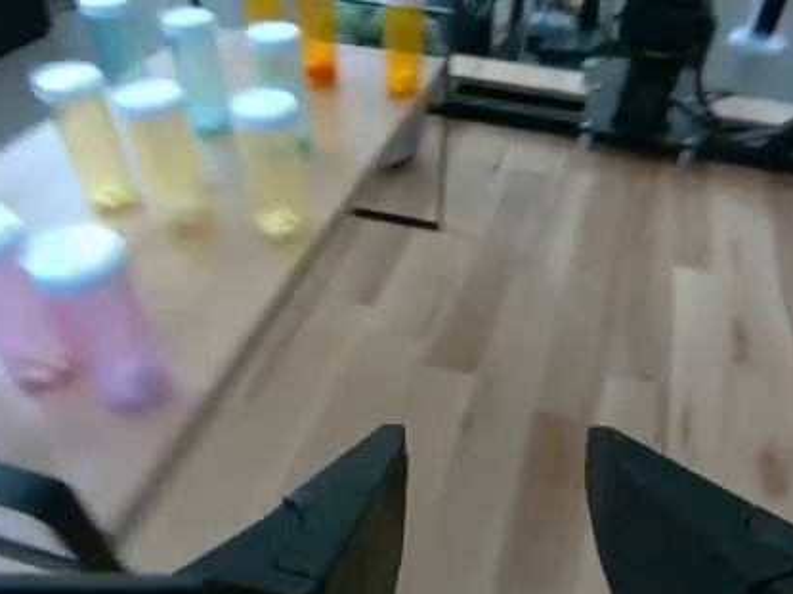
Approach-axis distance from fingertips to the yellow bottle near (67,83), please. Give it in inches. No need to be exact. 7 in.
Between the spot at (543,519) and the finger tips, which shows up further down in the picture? The spot at (543,519).
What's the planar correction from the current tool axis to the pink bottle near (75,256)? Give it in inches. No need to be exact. 5 in to the left and 1 in up.
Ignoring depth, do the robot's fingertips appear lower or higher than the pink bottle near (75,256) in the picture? Lower.
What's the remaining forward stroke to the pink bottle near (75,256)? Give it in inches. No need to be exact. 3 in.
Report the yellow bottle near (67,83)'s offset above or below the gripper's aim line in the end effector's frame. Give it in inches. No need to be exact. 3 in up.
